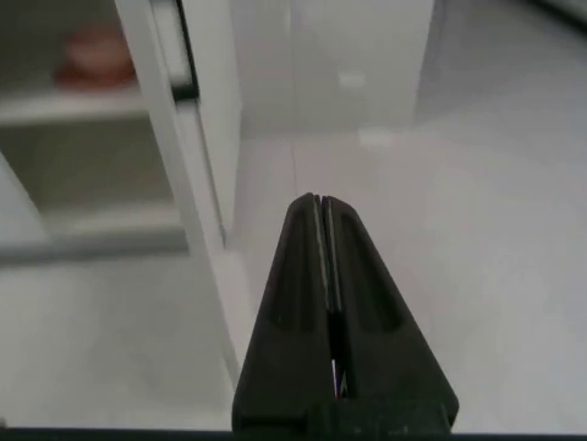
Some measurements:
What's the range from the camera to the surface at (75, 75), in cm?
roughly 72.9 cm
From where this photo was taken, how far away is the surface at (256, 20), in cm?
roughly 109.4 cm
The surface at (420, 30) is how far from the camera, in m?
roughly 1.130 m
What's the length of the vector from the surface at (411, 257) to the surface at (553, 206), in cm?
roughly 41.7 cm
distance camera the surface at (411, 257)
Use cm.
roughly 90.5 cm
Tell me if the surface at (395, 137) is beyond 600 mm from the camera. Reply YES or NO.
YES
